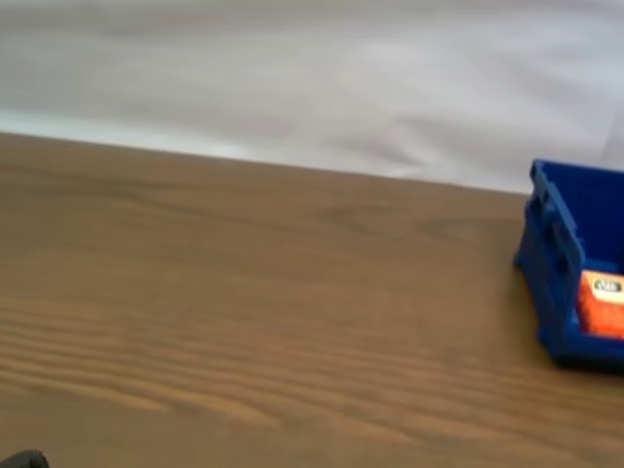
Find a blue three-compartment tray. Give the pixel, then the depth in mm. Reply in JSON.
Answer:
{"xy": [565, 282], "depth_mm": 366}

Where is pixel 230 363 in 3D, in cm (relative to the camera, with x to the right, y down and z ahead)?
(-4.8, 7.7, 35.5)

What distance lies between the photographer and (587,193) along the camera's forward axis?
1.534 ft

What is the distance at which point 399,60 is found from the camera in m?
0.556

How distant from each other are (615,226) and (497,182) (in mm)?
145

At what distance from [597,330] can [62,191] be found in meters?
0.439

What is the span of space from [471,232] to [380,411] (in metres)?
0.244

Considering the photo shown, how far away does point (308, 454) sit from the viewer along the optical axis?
29.9 cm

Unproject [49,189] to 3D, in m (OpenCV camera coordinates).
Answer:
(-0.228, -0.038, 0.532)

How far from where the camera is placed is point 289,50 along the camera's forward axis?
0.566 metres

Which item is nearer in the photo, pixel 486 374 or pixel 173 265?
pixel 486 374

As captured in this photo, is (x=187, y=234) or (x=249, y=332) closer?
(x=249, y=332)

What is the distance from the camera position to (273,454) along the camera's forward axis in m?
0.298

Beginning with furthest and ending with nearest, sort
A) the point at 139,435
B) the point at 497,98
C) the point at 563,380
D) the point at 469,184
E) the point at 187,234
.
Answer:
1. the point at 469,184
2. the point at 497,98
3. the point at 187,234
4. the point at 563,380
5. the point at 139,435

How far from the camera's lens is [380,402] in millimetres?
335

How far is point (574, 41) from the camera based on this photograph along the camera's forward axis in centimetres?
52.8

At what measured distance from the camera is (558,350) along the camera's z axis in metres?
0.359

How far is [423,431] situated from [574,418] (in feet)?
0.301

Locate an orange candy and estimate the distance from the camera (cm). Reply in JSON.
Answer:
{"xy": [623, 300], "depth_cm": 38.7}

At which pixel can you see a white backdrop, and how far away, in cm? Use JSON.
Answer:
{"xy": [306, 50], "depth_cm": 56.4}
